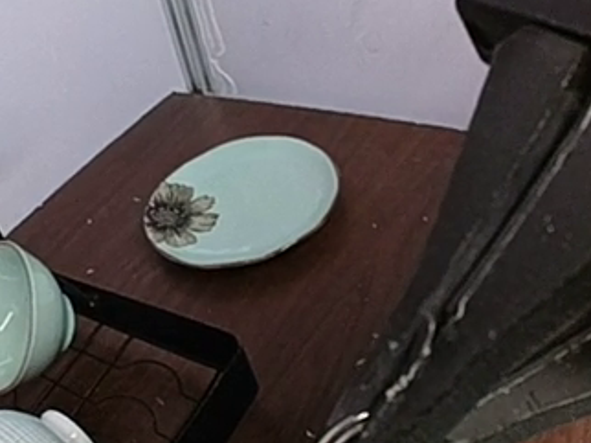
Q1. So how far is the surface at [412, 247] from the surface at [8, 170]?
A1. Around 18 inches.

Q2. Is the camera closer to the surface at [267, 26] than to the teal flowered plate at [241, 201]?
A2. nope

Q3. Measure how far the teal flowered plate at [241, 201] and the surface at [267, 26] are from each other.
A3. It comes to 12 inches.

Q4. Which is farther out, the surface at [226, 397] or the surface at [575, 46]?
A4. Farther: the surface at [226, 397]

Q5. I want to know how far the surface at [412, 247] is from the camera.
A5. The depth is 21 inches.

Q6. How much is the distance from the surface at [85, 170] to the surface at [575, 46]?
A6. 29 inches or so.

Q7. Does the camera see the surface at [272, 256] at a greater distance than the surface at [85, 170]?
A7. nope

